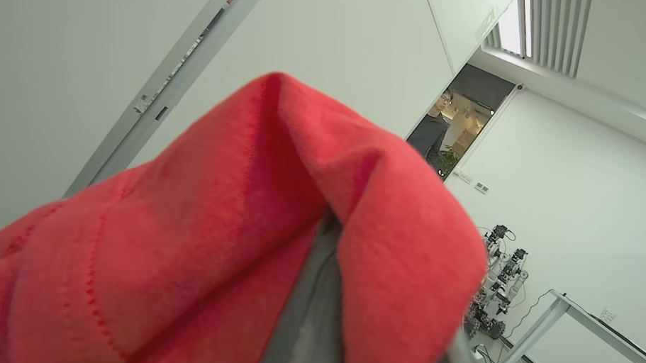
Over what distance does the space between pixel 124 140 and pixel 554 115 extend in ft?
16.412

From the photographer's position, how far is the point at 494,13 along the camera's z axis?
1502 millimetres

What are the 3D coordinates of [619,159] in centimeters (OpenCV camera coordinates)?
(355.1, -25.7, 374.6)

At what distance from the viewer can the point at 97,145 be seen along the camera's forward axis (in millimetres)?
724

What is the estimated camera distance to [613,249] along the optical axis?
3.553 metres

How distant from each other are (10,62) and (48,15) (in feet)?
0.310

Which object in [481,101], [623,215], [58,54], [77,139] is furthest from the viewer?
[481,101]

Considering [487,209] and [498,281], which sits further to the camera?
[487,209]

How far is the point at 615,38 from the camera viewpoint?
3.018 meters

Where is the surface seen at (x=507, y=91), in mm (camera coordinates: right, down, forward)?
(2661, -1300, 4673)

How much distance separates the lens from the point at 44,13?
547 millimetres

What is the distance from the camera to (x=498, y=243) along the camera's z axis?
3.043 metres

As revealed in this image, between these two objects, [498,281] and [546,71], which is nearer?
[498,281]

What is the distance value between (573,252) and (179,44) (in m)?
4.528

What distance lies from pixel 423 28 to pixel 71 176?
3.729ft

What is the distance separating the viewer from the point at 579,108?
4019 millimetres

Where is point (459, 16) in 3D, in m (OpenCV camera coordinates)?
(0.554, -0.669, 1.317)

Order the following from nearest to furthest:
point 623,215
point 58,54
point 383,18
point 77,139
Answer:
1. point 58,54
2. point 77,139
3. point 383,18
4. point 623,215

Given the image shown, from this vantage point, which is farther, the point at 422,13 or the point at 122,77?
the point at 422,13

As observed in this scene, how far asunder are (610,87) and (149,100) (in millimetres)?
4689

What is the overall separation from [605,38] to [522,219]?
220.0 centimetres

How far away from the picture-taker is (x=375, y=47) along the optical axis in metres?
1.102

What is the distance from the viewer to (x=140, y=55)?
2.211 feet
